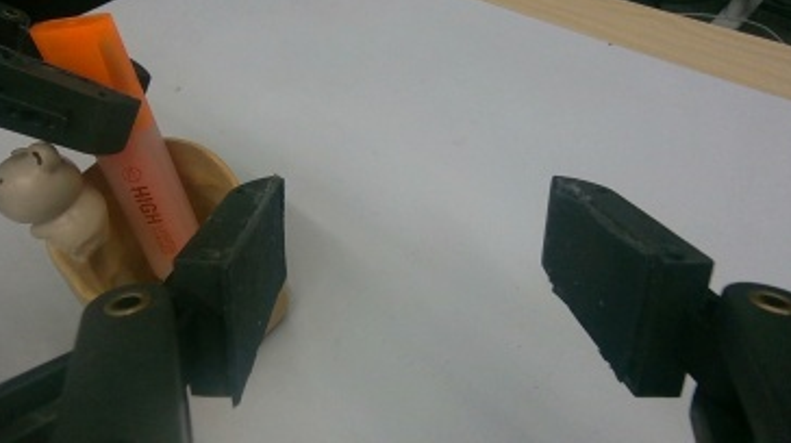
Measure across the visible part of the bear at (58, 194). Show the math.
True size ≈ 2.3 cm
Edges: (30, 226), (79, 172)
Apparent size = √((79 - 30)² + (226 - 172)²) = 73 px
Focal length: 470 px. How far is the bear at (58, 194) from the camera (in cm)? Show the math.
Distance from the camera = focal length · true size / apparent size = 470 · 2.3 / 73 = 14.8 cm
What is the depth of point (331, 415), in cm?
18.8
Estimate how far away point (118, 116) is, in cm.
15.0
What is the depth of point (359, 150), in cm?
28.4
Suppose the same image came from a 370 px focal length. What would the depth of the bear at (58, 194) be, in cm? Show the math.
Distance from the camera = focal length · true size / apparent size = 370 · 2.3 / 73 = 11.7 cm
